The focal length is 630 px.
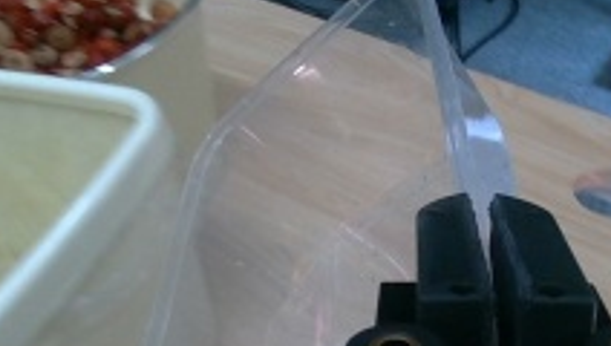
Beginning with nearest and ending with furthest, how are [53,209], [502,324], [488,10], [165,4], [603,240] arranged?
[502,324]
[53,209]
[603,240]
[165,4]
[488,10]

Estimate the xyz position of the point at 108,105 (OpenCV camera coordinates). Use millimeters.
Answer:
(-81, -28, 284)

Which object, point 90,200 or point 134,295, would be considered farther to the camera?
point 134,295

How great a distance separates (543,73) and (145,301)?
1521 mm

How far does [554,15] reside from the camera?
1802 millimetres

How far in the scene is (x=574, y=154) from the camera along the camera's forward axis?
447 mm

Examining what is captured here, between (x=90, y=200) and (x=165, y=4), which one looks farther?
(x=165, y=4)

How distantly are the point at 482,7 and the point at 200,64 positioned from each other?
5.374 ft

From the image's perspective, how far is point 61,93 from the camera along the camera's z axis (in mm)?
294

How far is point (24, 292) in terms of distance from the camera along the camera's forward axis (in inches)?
8.27

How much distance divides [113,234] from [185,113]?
18.2 cm

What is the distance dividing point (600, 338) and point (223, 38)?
0.581 meters

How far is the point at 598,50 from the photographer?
5.417 ft

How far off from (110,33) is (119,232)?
0.599ft

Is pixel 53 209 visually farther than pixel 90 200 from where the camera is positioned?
Yes

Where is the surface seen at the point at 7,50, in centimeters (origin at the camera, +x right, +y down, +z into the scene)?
(-15.5, -6.4, 37.0)

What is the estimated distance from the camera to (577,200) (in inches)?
16.22

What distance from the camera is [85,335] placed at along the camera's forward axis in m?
0.246

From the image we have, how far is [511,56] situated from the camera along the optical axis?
1.667 m

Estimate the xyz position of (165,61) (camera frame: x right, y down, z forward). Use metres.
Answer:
(-0.076, -0.061, 0.377)

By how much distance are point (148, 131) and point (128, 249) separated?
46mm

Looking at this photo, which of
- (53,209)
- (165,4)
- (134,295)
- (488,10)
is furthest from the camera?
(488,10)

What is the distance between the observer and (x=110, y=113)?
28.6cm
